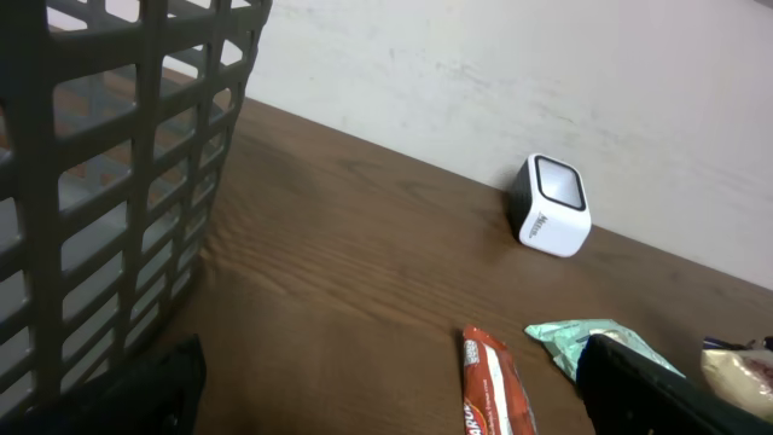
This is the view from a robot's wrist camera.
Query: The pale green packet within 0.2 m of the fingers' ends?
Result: No
